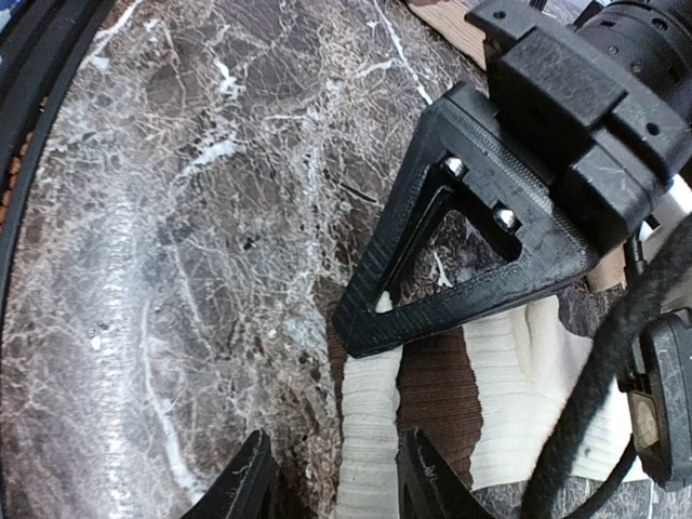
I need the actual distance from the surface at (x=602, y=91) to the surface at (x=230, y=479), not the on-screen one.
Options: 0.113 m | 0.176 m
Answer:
0.113 m
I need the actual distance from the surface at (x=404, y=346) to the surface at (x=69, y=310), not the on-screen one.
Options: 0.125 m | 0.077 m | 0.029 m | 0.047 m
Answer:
0.125 m
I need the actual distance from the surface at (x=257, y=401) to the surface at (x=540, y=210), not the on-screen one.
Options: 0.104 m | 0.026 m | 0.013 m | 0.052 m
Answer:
0.104 m
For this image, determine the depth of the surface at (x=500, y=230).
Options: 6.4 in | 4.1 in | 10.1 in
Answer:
4.1 in
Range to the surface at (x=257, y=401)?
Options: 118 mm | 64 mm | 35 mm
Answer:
118 mm
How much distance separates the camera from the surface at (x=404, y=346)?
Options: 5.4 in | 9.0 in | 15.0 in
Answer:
5.4 in
